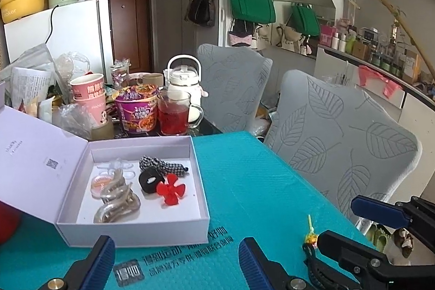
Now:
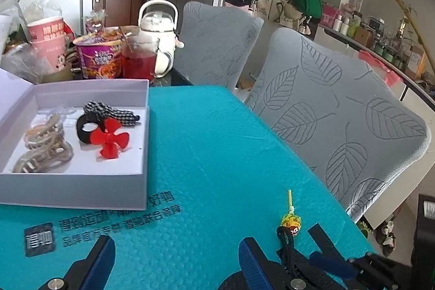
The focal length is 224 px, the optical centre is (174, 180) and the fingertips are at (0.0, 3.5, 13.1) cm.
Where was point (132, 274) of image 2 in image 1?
[207, 288]
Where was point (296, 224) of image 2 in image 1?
[316, 240]
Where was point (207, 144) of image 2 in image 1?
[243, 186]
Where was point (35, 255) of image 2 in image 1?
[127, 285]
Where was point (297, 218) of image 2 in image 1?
[316, 236]
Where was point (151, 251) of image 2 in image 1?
[218, 271]
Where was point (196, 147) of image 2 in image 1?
[235, 189]
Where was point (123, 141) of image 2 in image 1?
[181, 191]
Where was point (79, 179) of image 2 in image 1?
[155, 225]
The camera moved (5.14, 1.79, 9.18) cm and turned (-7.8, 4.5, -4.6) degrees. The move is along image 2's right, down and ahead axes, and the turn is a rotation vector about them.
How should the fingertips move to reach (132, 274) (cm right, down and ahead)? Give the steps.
Same point in image 1: (207, 288)
Lens distortion: too large to triangulate
Estimated depth ≈ 19.7 cm
Right of the camera ≈ -4.0 cm
Down from the camera ≈ 9.0 cm
Offset = (right, down, depth) - fingertips = (-4.0, 9.0, 19.7) - (0.0, 3.5, 13.1) = (-4.0, 5.5, 6.6) cm
If I closed now, would that point be between the fingertips? no
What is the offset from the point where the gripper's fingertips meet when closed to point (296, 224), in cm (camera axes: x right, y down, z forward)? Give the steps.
Same point in image 1: (316, 240)
Lens distortion: too large to triangulate
Estimated depth ≈ 22.9 cm
Right of the camera ≈ 14.2 cm
Down from the camera ≈ 5.2 cm
Offset = (right, down, depth) - fingertips = (14.2, 5.2, 22.9) - (0.0, 3.5, 13.1) = (14.2, 1.7, 9.8) cm
If I closed now, would that point be between the fingertips? no
